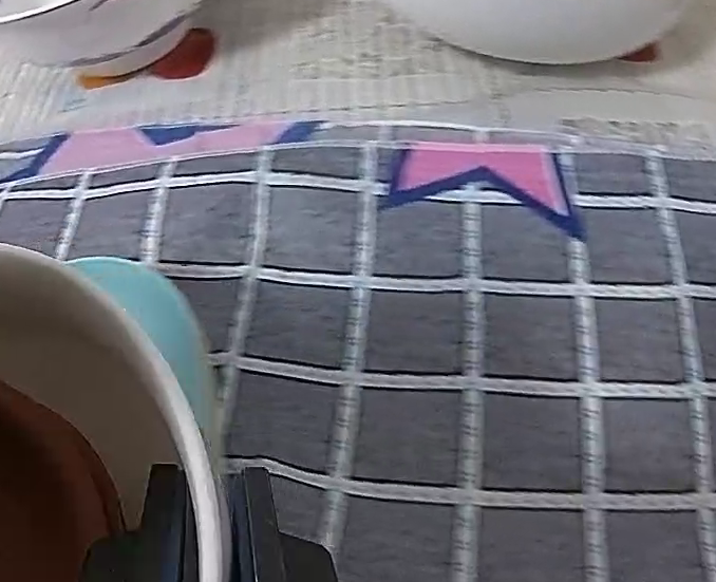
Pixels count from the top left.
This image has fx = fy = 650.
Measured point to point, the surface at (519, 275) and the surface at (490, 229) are 2.2 cm apart.
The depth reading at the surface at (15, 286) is 11.6 cm.
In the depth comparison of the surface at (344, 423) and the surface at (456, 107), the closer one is the surface at (344, 423).
